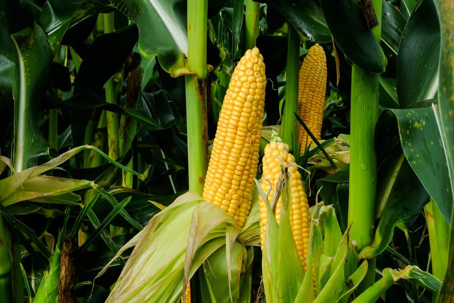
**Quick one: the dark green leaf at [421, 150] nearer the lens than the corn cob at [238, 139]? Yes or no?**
yes

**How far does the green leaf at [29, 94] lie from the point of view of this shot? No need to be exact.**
74 centimetres

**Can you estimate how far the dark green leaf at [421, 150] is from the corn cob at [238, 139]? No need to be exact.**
19 centimetres

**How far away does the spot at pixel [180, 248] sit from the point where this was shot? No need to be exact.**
62 centimetres

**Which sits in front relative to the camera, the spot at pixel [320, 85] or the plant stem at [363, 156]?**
the plant stem at [363, 156]

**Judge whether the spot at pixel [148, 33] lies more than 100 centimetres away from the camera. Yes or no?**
no

